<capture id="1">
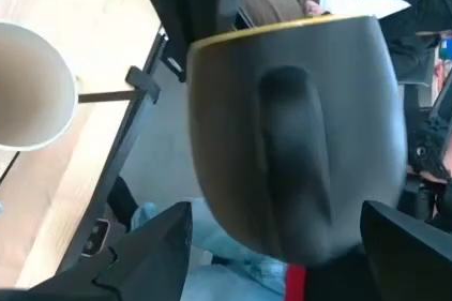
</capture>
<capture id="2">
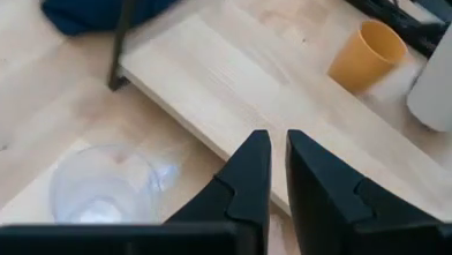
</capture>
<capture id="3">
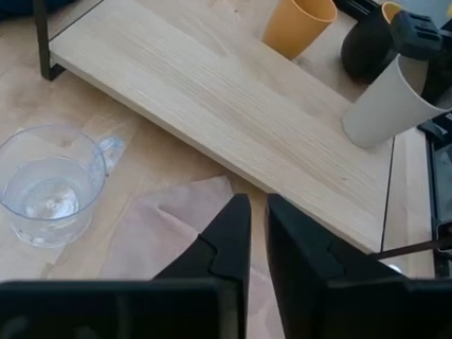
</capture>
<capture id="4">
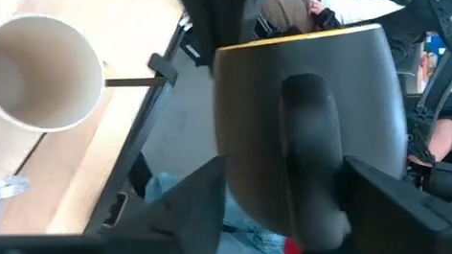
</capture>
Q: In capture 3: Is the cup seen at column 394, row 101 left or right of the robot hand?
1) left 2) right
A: 2
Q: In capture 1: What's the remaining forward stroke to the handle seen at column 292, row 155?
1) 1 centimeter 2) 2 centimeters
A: 2
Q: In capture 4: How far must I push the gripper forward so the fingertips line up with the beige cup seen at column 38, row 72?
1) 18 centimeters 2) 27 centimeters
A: 1
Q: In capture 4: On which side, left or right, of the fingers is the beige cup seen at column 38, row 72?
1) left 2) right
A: 1
